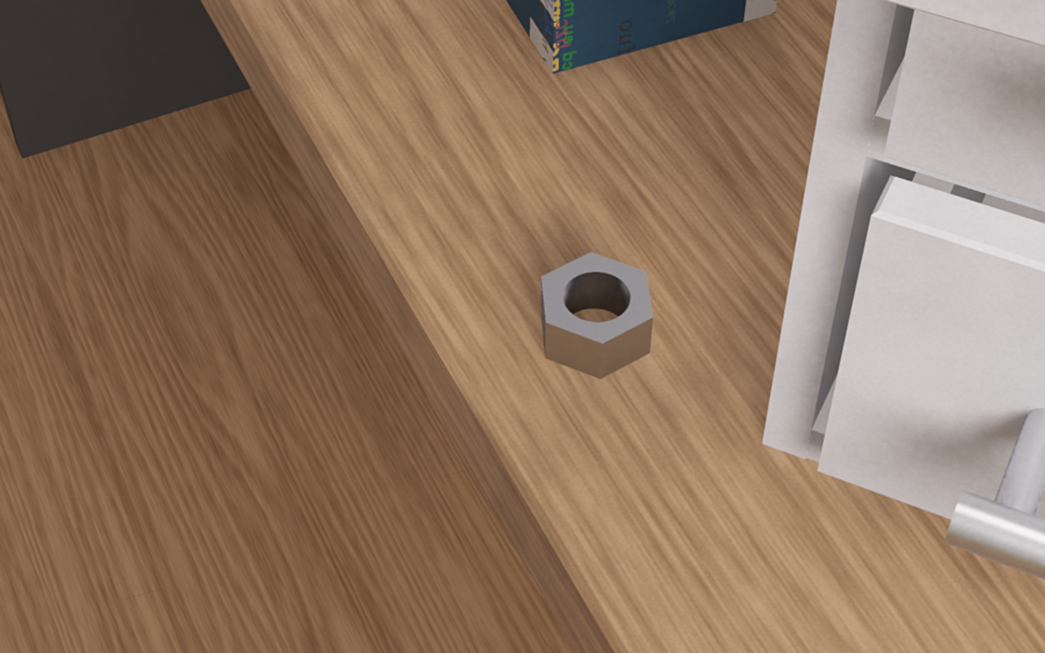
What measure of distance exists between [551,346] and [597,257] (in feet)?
0.085

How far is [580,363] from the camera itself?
1.444 ft

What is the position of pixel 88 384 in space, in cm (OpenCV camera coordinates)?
(-29.4, 4.0, 123.9)

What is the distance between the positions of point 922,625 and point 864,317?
2.96 inches

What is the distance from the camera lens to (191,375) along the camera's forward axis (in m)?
1.245

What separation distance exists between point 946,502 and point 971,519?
5.3cm

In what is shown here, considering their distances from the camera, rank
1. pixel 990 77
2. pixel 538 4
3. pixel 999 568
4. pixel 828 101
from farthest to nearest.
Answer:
1. pixel 538 4
2. pixel 999 568
3. pixel 828 101
4. pixel 990 77

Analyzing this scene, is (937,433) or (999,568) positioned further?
(999,568)

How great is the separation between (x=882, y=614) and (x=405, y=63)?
0.697 ft

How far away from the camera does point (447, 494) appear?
3.874 ft

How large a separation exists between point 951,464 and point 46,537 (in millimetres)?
871

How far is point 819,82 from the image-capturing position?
51.2 cm

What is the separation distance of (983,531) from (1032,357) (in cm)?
3.6

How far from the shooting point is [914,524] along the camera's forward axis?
16.30 inches

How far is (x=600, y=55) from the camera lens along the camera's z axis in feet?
1.688

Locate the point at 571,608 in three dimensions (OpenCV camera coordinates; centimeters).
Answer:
(1.1, 6.4, 41.4)

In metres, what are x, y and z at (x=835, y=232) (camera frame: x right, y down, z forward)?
(0.063, -0.019, 0.370)

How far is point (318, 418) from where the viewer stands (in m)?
1.221

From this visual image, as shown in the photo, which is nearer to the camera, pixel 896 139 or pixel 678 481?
pixel 896 139

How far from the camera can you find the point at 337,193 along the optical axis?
1.613ft

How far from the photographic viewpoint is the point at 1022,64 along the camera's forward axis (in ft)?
1.008

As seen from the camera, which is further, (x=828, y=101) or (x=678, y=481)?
(x=678, y=481)

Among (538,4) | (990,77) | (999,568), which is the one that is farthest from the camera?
(538,4)
